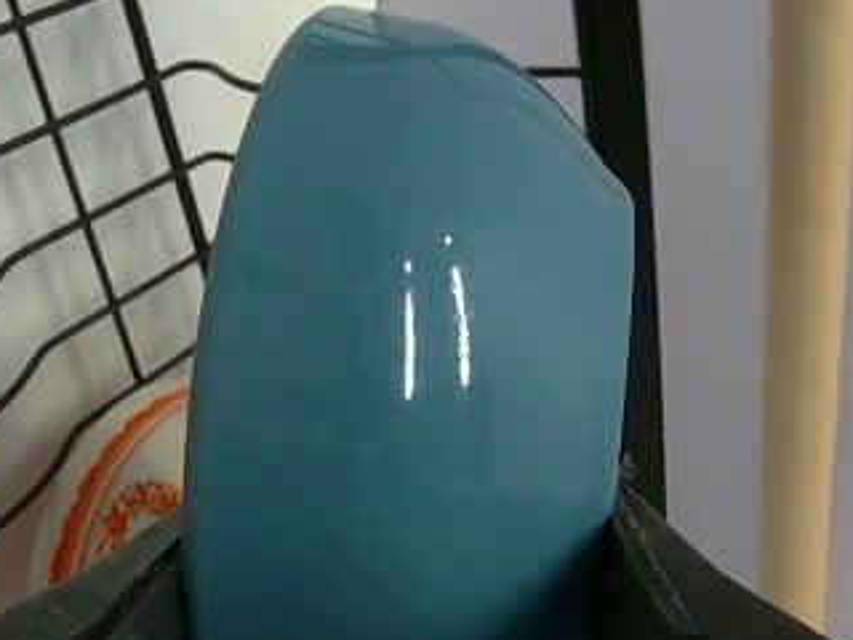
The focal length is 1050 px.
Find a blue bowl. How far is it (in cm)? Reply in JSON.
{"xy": [411, 380], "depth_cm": 10.6}
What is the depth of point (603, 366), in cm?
12.0
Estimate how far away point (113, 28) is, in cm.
29.6
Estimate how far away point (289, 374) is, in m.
0.105
